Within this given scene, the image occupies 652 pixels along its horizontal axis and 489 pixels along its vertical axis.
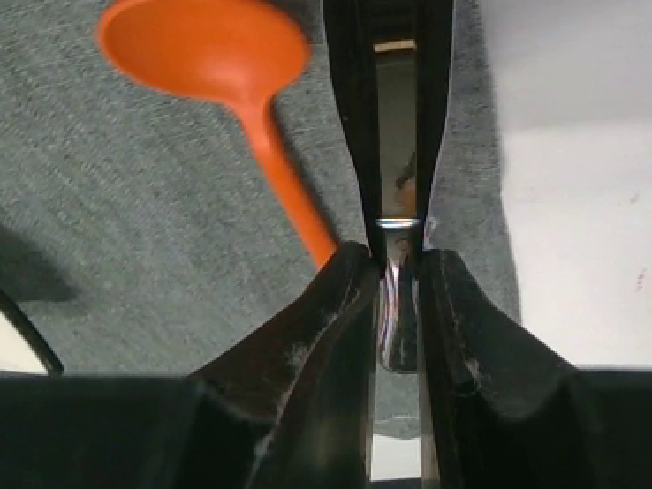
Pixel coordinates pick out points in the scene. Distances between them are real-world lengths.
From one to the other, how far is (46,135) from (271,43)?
0.076 metres

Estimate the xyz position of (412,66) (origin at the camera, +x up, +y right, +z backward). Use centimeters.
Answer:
(2.5, 1.2, -9.4)

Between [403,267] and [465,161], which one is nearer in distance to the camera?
[403,267]

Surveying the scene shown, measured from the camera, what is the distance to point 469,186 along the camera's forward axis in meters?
0.190

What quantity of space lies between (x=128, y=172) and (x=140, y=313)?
0.282ft

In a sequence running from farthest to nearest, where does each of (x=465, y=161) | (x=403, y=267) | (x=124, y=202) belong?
1. (x=124, y=202)
2. (x=465, y=161)
3. (x=403, y=267)

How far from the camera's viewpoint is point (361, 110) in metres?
0.103

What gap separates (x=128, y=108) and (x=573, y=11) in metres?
0.108

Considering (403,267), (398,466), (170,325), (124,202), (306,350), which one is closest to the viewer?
(306,350)

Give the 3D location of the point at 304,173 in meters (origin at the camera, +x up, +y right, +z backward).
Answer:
(0.020, -0.005, -0.191)

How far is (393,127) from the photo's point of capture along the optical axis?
10.5cm

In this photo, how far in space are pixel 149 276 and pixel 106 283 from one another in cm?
1.7

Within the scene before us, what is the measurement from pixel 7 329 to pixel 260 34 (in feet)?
0.475

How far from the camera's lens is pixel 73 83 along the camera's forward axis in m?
0.169

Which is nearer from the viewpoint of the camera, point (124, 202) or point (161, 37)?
point (161, 37)

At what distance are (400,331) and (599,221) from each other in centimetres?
9.8

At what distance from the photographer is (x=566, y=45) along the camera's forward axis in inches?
5.86

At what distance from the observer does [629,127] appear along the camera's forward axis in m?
0.170

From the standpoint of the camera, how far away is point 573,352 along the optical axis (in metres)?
0.283

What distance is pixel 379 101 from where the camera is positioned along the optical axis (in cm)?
10.1

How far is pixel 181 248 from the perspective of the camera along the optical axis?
0.225 metres

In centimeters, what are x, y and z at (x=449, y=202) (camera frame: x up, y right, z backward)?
(1.2, 3.6, -19.7)
